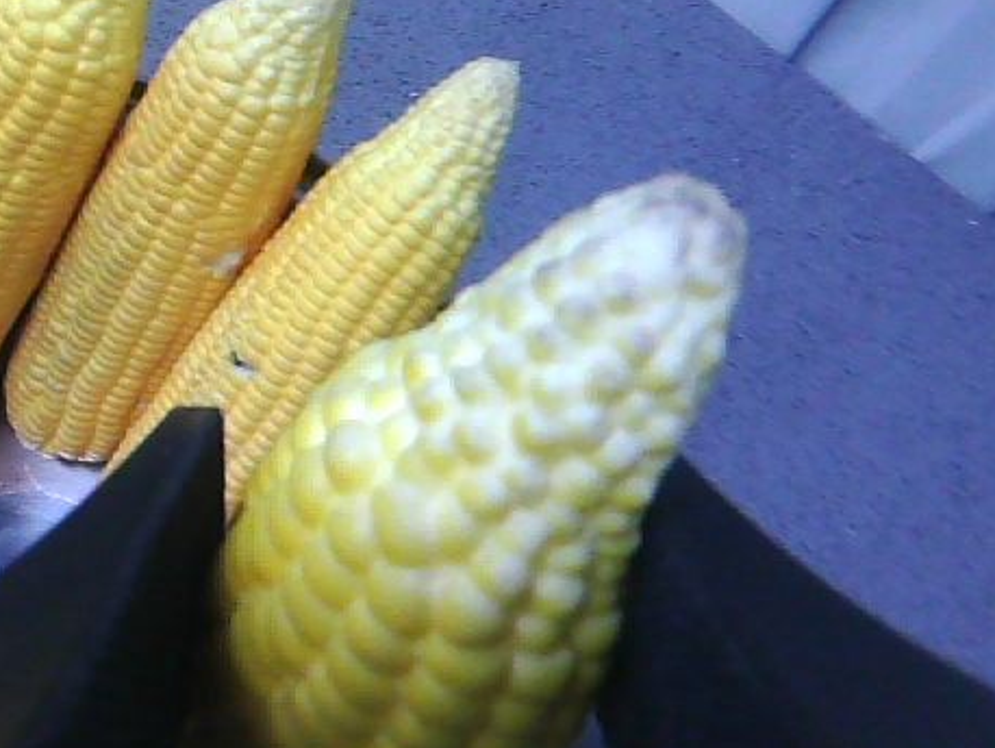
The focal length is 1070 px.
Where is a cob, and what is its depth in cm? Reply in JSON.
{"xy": [431, 544], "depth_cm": 9.1}
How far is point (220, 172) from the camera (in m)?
0.246
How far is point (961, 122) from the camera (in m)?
0.515
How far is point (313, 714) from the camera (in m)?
0.096
